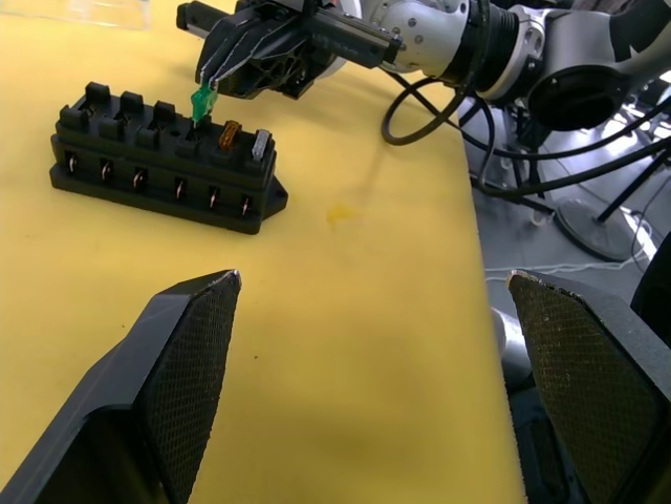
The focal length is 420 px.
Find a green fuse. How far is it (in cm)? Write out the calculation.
Location: (201, 100)
Opposite edges: (191, 115), (214, 89)
Size in pixels = √((214 - 191)² + (115 - 89)²) = 35 px
Real size ≈ 1.5 cm
Depth = focal length × real size / size in pixels = 420 × 1.5 / 35 = 18.0 cm
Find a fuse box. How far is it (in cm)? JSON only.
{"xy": [169, 169], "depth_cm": 18.8}
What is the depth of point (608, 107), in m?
0.286
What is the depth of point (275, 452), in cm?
13.9
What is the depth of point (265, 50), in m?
0.189
